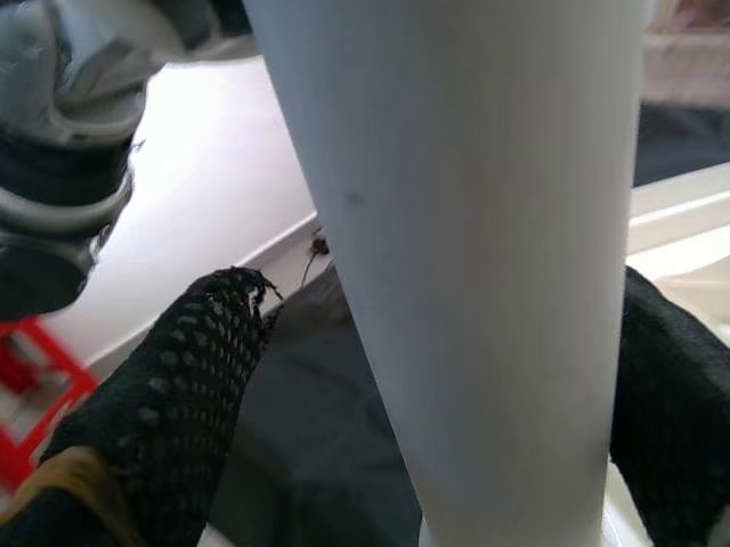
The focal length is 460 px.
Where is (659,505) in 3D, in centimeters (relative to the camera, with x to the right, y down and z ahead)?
(4.0, 3.2, 6.3)

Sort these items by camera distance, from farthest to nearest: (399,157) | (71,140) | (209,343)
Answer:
(71,140) > (209,343) > (399,157)

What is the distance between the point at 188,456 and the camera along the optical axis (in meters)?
0.062

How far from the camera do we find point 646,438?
0.065 metres

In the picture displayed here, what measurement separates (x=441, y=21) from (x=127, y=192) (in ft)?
0.714

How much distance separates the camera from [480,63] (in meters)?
0.045

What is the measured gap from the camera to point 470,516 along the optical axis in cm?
7.2

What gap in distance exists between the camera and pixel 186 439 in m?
0.062

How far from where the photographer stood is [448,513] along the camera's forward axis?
0.244ft

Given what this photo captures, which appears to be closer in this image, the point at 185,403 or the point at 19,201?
the point at 185,403

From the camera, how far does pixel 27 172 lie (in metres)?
0.188

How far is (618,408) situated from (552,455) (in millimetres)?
14

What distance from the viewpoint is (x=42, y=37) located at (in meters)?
0.149

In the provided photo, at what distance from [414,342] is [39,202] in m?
0.208

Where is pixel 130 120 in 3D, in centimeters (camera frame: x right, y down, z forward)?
(-9.6, -6.1, 18.9)

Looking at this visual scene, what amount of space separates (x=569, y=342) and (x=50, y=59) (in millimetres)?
182

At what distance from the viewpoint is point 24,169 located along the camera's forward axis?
0.187 metres

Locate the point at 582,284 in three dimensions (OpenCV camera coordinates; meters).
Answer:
(0.026, 0.002, 0.055)

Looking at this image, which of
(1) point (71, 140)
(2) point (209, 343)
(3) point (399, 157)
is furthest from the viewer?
(1) point (71, 140)

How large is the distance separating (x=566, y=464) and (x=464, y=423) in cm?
1.6

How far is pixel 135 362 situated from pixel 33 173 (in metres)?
0.171

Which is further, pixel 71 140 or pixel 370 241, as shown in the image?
pixel 71 140
